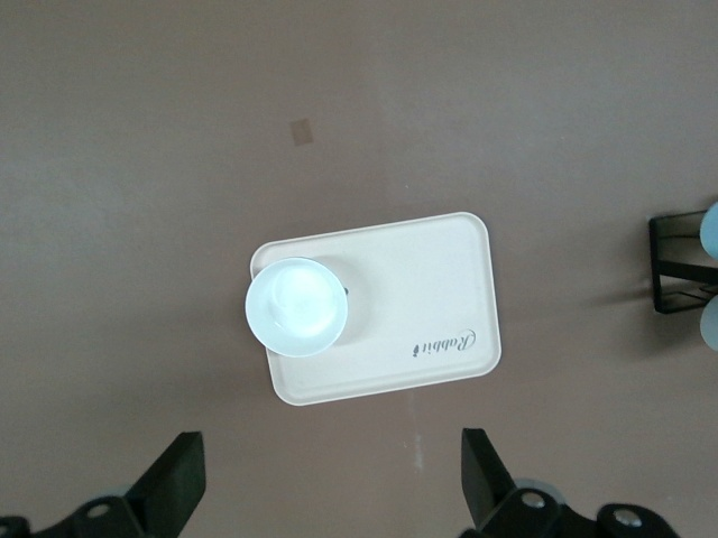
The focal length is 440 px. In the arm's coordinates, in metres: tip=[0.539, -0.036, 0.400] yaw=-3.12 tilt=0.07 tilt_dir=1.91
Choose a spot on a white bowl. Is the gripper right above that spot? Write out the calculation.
White bowl: at (295, 307)
Spot straight below the gripper: (347, 274)
Gap right in the picture ≈ -0.067 m
Gap up in the picture ≈ -0.040 m
Picture right, in the arm's axes = (cos(yaw), sin(yaw)) = (cos(-3.12), sin(-3.12)) = (-1.000, -0.022)
Picture up, in the arm's axes = (-sin(yaw), cos(yaw)) = (0.022, -1.000)
Move = gap right · picture right + gap up · picture up = -0.067 · (-1.000, -0.022) + (-0.040) · (0.022, -1.000) = (0.066, 0.041) m
Goal = tip + move = (0.539, -0.036) + (0.066, 0.041) = (0.605, 0.005) m
Distance to move = √(0.066² + 0.041²) = 0.078 m
Lined up (within 0.02 m)? 0.078 ≥ 0.02, so no
